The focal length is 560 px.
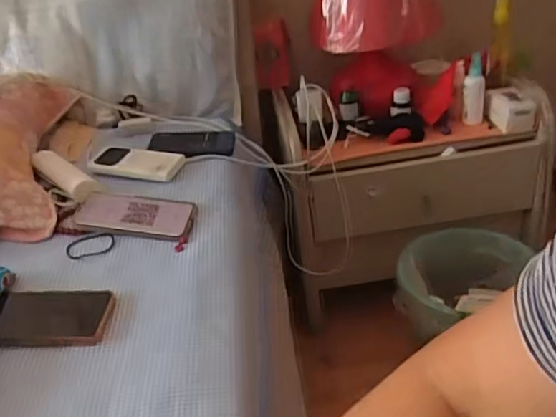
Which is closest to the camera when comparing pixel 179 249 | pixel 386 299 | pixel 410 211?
pixel 179 249

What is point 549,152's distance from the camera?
3.608ft

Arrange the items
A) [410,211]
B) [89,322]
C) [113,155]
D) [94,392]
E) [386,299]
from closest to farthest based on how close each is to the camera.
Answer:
[94,392], [89,322], [113,155], [410,211], [386,299]

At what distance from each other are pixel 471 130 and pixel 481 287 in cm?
30.7

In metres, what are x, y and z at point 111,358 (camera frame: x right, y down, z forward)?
(-0.176, 0.158, 0.590)

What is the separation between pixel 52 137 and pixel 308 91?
0.50 m

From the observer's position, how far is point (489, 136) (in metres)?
1.09

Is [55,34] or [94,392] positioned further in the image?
[55,34]

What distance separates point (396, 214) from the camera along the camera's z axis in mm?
1133

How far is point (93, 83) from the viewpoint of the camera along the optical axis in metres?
1.02

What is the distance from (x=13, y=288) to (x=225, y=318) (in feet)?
0.86

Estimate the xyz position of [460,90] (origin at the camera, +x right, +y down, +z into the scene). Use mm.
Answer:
(359, -232, 1127)

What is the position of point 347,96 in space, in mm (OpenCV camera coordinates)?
(143, -230, 1165)

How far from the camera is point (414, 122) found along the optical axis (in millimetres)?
1136

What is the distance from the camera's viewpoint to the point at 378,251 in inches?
46.01

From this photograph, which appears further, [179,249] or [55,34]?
[55,34]

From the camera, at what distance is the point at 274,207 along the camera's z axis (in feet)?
3.50

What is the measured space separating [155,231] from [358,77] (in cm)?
63.3

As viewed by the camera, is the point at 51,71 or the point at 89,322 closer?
the point at 89,322

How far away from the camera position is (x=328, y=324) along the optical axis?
3.921 ft

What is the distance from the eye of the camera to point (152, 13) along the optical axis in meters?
1.03

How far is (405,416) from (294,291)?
78.9 centimetres

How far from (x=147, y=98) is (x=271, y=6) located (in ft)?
1.29
